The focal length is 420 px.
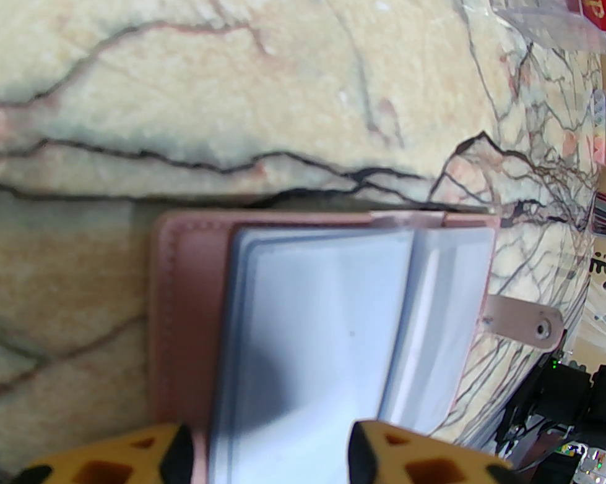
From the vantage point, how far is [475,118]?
156 millimetres

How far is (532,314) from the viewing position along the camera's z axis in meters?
0.167

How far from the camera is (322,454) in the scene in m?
0.119

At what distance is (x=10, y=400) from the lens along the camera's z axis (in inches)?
2.46

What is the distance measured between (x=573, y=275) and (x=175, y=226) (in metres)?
0.490

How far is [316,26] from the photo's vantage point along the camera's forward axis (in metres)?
0.094

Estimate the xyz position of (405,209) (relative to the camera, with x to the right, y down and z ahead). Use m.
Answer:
(0.033, -0.011, 0.132)

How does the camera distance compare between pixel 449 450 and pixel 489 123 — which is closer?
pixel 449 450

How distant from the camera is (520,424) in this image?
340mm

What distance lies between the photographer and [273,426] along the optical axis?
0.102 meters

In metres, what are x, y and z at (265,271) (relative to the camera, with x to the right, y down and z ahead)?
(-0.008, 0.006, 0.088)

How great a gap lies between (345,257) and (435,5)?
0.327ft

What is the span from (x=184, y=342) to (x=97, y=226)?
0.101ft

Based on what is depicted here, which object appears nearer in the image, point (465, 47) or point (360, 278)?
point (360, 278)

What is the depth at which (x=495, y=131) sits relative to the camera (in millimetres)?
172

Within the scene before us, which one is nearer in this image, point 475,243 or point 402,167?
point 402,167

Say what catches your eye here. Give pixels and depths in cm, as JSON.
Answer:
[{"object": "card holder", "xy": [187, 314], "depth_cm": 8.4}]
